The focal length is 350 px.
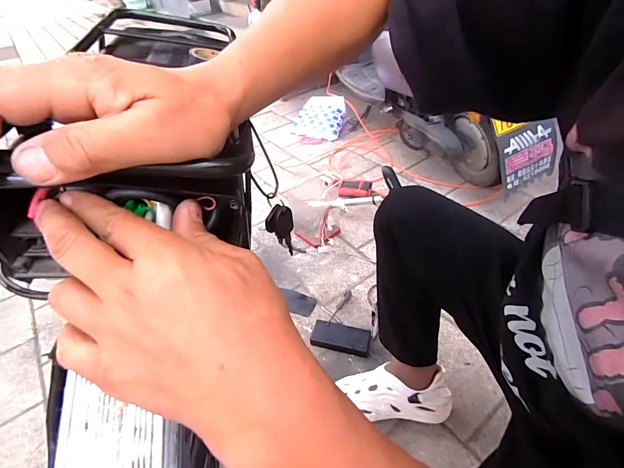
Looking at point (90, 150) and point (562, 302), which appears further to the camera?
point (562, 302)

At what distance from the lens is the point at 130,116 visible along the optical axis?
0.179 metres

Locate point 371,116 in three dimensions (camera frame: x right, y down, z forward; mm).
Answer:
(343, -671, 1980)

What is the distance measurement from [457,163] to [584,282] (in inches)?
52.07

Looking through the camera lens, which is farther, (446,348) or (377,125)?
(377,125)

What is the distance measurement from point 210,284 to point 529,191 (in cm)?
145.6

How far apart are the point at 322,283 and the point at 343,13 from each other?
950 mm

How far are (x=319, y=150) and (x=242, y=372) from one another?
1.830 metres

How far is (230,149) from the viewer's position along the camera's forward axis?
0.750ft

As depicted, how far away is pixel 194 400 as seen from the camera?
0.550 feet

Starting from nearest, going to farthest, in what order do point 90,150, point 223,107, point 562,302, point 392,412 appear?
point 90,150 < point 223,107 < point 562,302 < point 392,412

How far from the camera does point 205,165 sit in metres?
0.215

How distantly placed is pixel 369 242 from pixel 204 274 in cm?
114.1

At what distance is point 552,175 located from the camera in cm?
128.9

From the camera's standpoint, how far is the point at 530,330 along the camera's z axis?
37.1 centimetres

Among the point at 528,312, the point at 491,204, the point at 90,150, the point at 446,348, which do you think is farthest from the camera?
the point at 491,204

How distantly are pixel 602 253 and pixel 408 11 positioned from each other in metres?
0.234

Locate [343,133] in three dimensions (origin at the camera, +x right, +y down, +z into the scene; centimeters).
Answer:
(18.1, -57.7, 198.3)

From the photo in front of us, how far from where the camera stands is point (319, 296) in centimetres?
112.8

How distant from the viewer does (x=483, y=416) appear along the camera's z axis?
2.668 ft

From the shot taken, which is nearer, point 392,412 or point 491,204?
point 392,412

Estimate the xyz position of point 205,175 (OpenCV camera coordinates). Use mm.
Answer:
(-67, -37, 217)

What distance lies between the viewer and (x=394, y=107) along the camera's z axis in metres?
1.600
